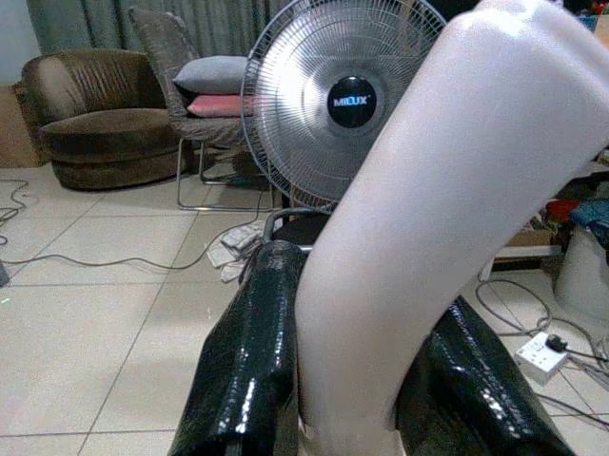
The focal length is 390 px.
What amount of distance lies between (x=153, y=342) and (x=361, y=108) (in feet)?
2.47

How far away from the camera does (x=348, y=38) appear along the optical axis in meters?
0.71

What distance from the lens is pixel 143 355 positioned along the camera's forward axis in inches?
36.73

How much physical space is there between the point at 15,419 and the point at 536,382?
3.646ft

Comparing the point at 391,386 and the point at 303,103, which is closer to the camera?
the point at 391,386

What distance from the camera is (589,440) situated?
73.5 cm

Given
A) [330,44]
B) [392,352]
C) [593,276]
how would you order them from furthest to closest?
[593,276]
[330,44]
[392,352]

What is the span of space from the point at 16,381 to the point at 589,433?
121.4 centimetres

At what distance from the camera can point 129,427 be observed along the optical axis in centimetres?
77.4

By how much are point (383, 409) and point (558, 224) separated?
4.495 feet

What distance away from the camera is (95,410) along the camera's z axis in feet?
2.65

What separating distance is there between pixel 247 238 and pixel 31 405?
685 mm

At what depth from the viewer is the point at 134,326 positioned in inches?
40.33

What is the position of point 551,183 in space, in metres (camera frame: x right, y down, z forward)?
(0.043, -0.007, 0.067)

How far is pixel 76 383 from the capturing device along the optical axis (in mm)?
865

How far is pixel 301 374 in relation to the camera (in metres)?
0.07

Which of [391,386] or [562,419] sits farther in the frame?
[562,419]

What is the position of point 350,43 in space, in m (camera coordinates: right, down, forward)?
(0.087, -0.332, 0.713)

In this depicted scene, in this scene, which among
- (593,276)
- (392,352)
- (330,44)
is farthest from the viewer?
(593,276)

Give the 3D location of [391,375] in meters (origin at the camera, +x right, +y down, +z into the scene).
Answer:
(0.014, 0.025, 0.063)

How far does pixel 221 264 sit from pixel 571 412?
988mm

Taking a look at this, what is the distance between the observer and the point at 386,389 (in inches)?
2.53

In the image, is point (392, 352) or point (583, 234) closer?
point (392, 352)
